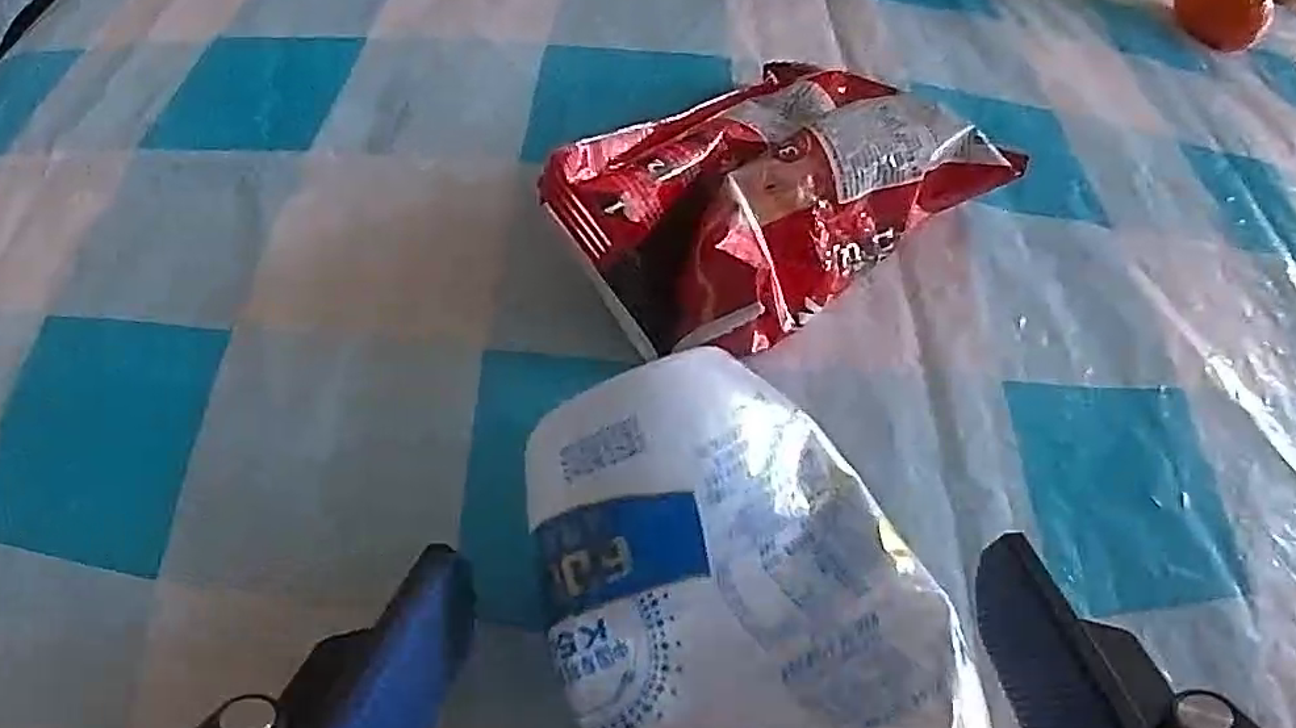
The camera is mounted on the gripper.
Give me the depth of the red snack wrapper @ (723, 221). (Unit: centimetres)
It's roughly 15.3 centimetres from the lens.

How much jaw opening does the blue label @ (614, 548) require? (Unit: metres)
roughly 0.014 metres

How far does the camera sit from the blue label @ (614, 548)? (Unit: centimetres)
It's about 11.0 centimetres away.

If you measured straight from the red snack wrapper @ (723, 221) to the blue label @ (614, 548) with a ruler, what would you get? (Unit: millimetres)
I get 69 millimetres.

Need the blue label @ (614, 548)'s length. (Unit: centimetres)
Around 2.4 centimetres, longest side.

